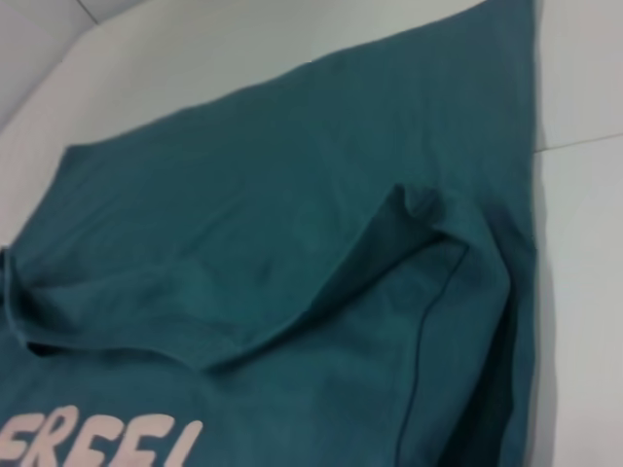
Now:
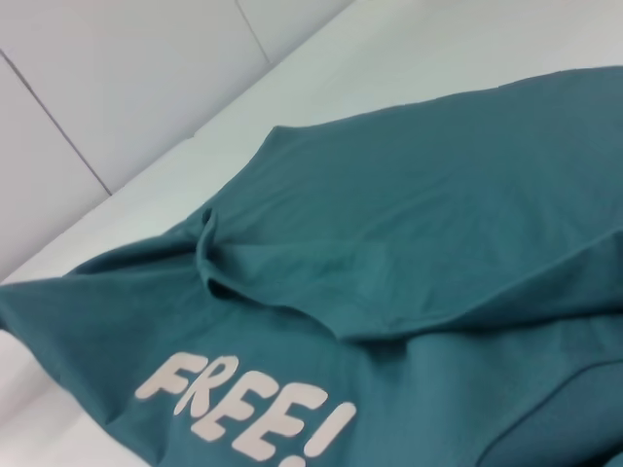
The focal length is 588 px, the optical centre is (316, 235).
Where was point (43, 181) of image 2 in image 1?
out of view
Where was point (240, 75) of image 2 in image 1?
out of view
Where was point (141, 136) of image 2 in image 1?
out of view
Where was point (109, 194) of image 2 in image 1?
out of view
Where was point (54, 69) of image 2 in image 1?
out of view
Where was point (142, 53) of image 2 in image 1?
out of view
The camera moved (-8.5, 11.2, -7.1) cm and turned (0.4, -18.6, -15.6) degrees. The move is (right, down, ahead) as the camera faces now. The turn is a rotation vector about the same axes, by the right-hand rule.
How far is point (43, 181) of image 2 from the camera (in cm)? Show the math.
Match in image 1: out of view, so can't triangulate
Estimated depth ≈ 87.3 cm
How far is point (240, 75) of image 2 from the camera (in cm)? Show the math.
Match in image 1: out of view, so can't triangulate
Estimated depth ≈ 105.5 cm
